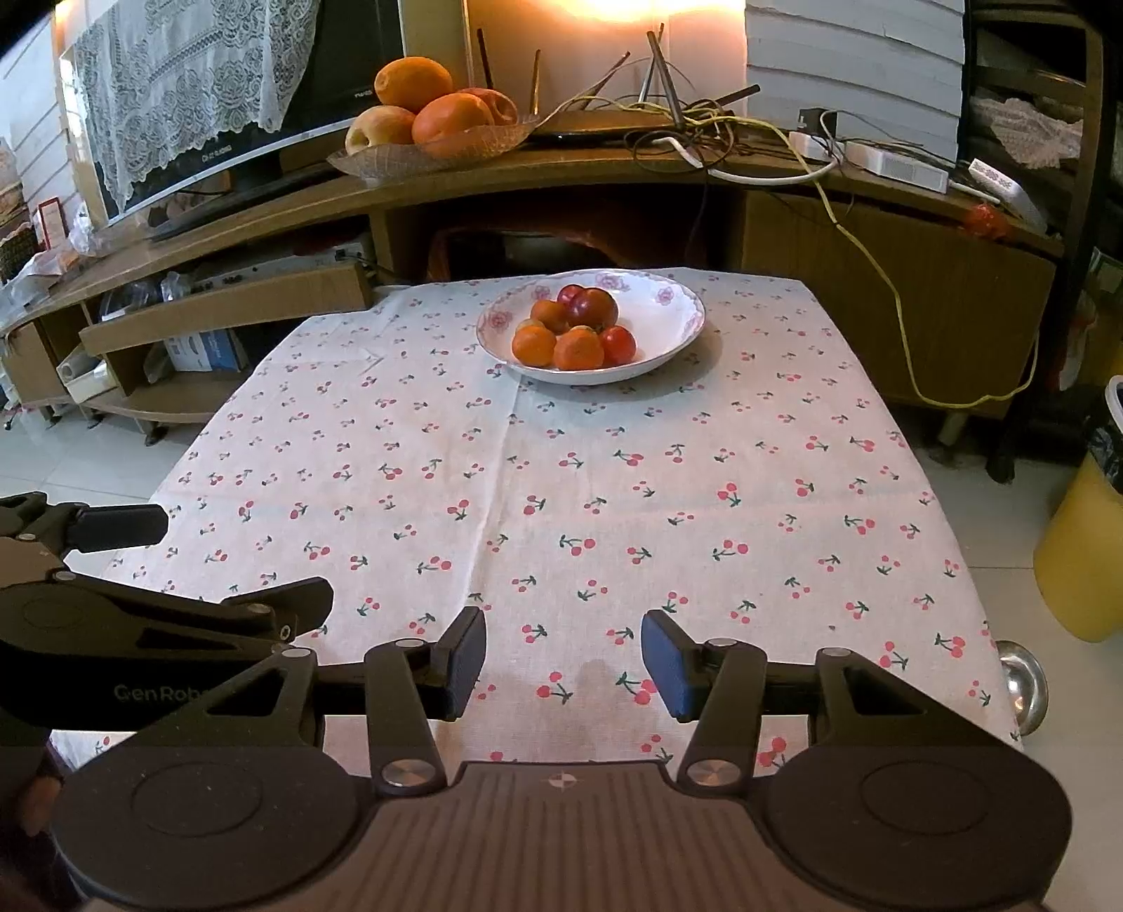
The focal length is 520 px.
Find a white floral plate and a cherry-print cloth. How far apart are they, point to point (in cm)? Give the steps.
White floral plate: at (660, 311), depth ≈ 42.4 cm
Cherry-print cloth: at (746, 492), depth ≈ 28.8 cm
Offset across the image ≈ 15.7 cm
Depth offset = 42.4 − 28.8 = 13.6 cm
Total distance = √(offset across the image² + depth offset²) = √(15.7² + 13.6²) = 20.8 cm
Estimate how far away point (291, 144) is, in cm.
59.2
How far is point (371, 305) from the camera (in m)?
0.538
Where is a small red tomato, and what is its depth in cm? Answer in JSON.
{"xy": [618, 343], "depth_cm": 36.8}
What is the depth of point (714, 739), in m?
0.064
